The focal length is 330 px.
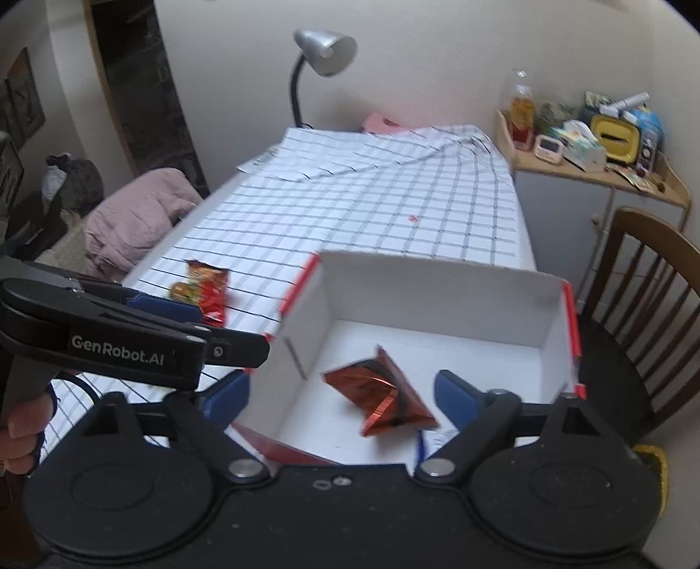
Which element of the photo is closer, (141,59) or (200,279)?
(200,279)

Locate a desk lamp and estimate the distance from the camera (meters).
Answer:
(320, 61), 0.667 meters

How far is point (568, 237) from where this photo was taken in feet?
2.40

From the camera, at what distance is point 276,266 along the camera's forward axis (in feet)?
1.77

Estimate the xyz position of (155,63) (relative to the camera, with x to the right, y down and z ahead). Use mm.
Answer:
(-1973, -2466, 2318)

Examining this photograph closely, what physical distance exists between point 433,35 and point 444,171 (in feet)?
1.67

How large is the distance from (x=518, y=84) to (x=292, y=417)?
3.233 feet

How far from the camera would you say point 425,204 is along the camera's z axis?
622mm

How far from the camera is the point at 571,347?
0.747 ft

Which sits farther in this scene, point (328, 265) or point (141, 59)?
point (141, 59)

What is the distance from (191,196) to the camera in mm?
1184

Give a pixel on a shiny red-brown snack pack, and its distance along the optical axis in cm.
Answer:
(381, 394), 29.8 cm

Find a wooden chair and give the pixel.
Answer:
(648, 280)

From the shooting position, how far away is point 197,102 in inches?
43.94

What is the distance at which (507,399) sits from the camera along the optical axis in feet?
0.28

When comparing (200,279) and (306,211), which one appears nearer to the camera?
(200,279)

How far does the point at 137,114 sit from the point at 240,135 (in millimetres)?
2529

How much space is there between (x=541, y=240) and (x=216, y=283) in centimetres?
80.5

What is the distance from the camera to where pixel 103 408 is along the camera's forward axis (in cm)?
7.0

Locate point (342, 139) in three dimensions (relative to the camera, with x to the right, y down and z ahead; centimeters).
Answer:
(-0.5, -48.8, 92.0)
